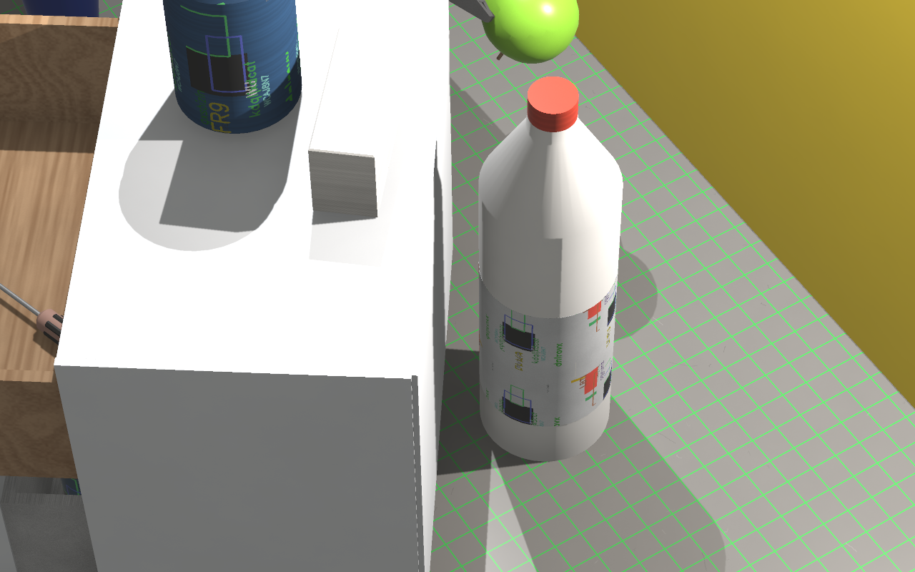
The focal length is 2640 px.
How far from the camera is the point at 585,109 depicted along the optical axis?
77.19 inches

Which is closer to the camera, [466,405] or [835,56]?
[466,405]

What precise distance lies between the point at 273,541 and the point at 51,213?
27.5cm

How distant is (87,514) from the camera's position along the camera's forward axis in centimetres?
160.8

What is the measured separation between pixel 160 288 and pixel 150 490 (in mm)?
135

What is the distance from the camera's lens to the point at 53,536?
1648mm

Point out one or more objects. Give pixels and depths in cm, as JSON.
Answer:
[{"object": "bottle", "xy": [547, 280], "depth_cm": 161.2}]

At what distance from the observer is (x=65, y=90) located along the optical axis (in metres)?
1.748

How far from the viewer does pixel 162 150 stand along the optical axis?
1.592 metres

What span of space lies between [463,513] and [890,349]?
47.5cm

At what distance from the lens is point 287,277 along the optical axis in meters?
1.529

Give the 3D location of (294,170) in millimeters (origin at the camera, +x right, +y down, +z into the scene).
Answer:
(-97, -69, 1581)

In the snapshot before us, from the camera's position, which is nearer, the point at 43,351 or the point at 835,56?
the point at 43,351

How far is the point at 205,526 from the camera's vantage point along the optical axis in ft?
5.287

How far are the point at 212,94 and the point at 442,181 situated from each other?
0.635 feet

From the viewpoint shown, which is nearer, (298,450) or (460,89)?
(298,450)

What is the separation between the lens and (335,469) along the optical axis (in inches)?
61.26

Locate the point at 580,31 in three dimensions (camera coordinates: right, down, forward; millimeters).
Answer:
(107, -222, 2313)
